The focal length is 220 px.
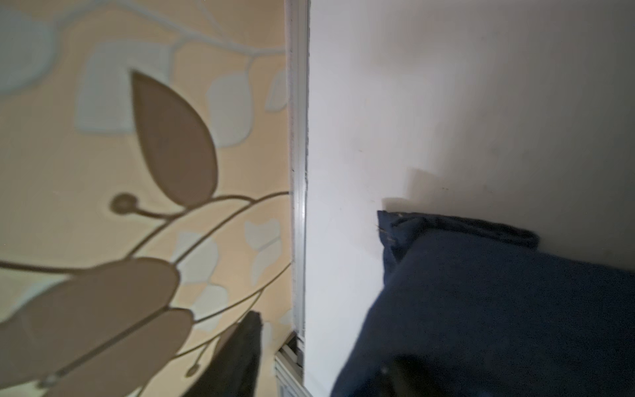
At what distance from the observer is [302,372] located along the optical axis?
0.411m

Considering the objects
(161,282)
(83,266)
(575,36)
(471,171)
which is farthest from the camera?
(161,282)

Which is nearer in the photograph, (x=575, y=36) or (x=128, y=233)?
(x=575, y=36)

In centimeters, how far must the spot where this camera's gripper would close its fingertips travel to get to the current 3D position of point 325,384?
31.7

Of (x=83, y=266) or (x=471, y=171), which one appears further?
(x=83, y=266)

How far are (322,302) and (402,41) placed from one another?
0.814 ft

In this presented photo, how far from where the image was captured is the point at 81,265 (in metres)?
0.166

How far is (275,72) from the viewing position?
237 millimetres

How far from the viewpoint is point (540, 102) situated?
0.099 metres

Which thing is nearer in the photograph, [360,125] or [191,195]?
[360,125]

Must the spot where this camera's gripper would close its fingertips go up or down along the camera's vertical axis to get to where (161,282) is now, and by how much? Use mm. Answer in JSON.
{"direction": "down", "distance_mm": 27}

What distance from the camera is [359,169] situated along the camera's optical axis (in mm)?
173

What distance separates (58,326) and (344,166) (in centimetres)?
24.6

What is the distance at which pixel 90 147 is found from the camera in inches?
5.83

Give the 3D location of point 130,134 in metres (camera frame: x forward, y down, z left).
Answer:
(0.162, -0.043, 0.136)

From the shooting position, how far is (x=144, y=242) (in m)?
0.194

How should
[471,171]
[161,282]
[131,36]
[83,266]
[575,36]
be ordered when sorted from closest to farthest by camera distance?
[575,36] < [471,171] < [131,36] < [83,266] < [161,282]

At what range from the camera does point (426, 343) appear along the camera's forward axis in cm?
7.2

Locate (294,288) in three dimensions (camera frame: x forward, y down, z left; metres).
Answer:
(0.410, 0.158, 0.041)

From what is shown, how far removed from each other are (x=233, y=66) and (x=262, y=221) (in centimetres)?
17.0

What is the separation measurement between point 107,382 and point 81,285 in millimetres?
110

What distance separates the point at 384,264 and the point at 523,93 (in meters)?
0.131

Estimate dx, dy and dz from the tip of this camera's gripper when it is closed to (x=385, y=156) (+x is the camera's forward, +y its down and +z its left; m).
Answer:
(0.062, -0.077, -0.049)

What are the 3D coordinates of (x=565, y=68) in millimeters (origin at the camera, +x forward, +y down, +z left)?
(91, -49, -102)

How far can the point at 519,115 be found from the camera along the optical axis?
0.104 m

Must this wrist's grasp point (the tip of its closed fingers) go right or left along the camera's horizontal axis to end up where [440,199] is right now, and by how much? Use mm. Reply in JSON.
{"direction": "right", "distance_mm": 79}

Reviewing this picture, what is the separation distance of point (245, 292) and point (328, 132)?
249mm
